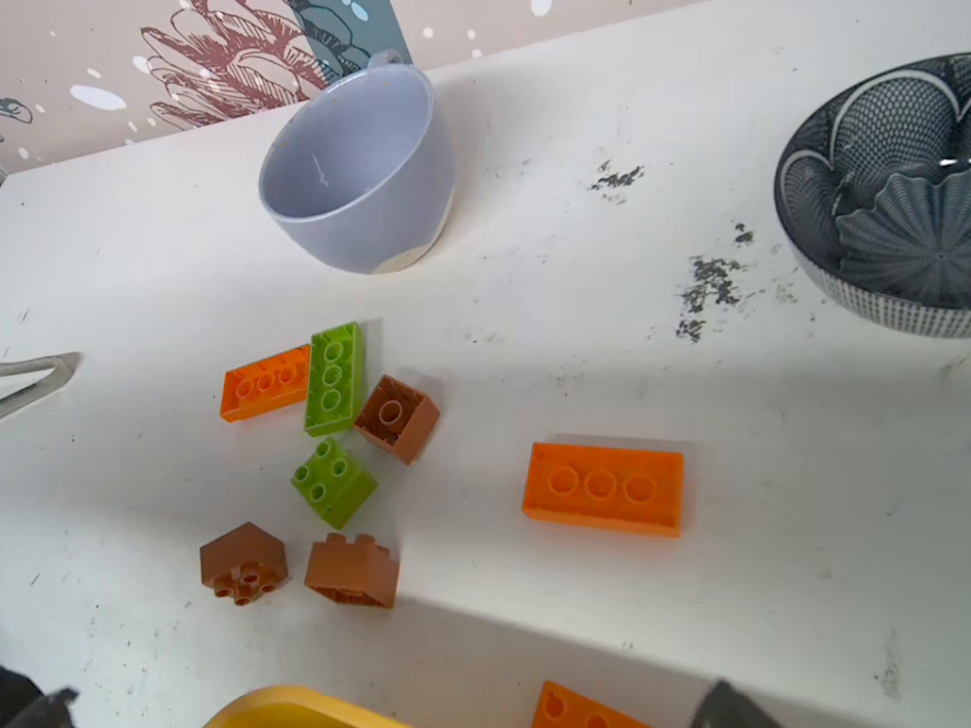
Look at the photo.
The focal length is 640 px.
Of the statements the grey-lavender cup is nearer or the small brown lego at (354, 570) is nearer, regarding closeness to the lens, which one holds?
1. the grey-lavender cup is nearer 2. the small brown lego is nearer
2
If a grayscale depth render shows close things white and distant things black, which would be blacker, the small brown lego at (354, 570) or the grey-lavender cup?
1. the grey-lavender cup 2. the small brown lego
1
